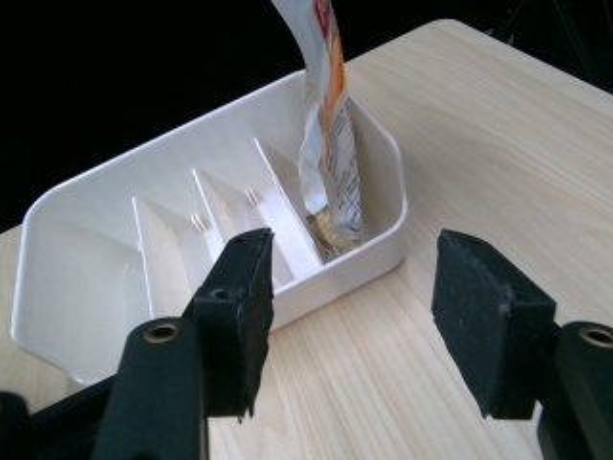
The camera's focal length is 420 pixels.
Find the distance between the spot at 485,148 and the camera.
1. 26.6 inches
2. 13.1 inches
2
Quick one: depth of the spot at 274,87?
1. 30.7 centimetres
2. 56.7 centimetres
1
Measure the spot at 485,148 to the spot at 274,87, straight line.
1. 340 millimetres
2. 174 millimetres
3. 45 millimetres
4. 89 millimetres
2
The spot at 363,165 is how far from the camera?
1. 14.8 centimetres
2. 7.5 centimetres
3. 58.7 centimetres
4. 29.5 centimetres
4
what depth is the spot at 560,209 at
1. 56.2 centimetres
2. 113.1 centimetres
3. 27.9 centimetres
3
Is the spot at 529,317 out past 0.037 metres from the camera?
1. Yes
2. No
1
